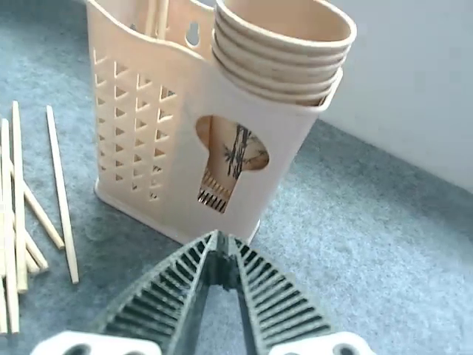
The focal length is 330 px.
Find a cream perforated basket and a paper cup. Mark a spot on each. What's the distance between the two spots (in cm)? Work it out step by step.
Cream perforated basket: at (157, 85), depth ≈ 19.0 cm
Paper cup: at (237, 151), depth ≈ 20.4 cm
Difference across the image ≈ 5.8 cm
Depth difference = 20.4 − 19.0 = 1.4 cm
Distance = √(difference across the image² + depth difference²) = √(5.8² + 1.4²) = 6.0 cm
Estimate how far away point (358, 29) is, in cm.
40.6
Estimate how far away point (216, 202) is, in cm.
24.1
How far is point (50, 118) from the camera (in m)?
0.322
